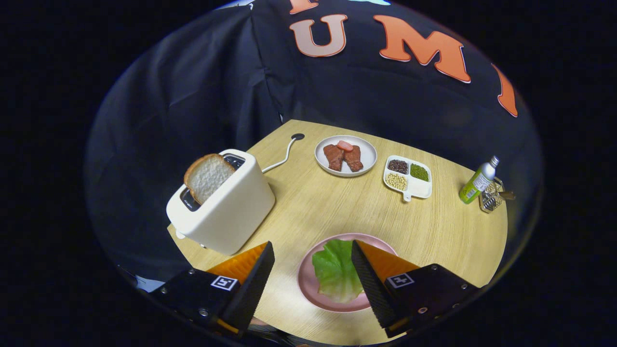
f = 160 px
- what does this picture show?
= a gripper's view of a light wooden table with a toaster holding bread, some food on dishes and a green bottle, in front of a dark cloth backdrop.
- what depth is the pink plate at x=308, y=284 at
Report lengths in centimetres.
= 22.8
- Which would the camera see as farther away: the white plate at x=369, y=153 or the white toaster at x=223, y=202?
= white plate
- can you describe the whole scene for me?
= a light wooden table is set with a white toaster, a pink plate of lettuce, a plate of brown meat-like pieces, a divided dish of small foods and a green bottle. dark fabric with big orange and pink letters hangs behind it. two black and orange gripper fingers reach in from the bottom, around the lettuce.
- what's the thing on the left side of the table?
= it's a white toaster with a slice of bread sticking out of it.
